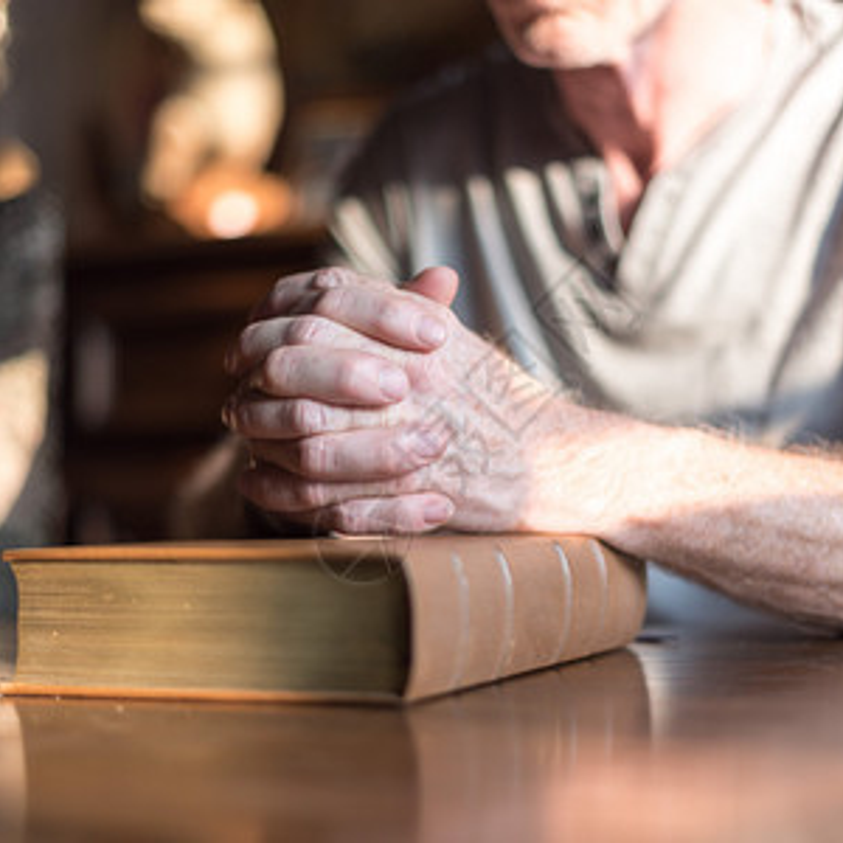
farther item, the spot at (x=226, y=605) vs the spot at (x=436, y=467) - The spot at (x=436, y=467).
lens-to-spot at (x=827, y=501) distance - 95.0 cm.
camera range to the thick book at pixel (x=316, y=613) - 69.0 cm.
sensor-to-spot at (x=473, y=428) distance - 92.2 cm.
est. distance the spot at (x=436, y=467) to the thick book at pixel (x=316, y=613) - 21.3 cm.
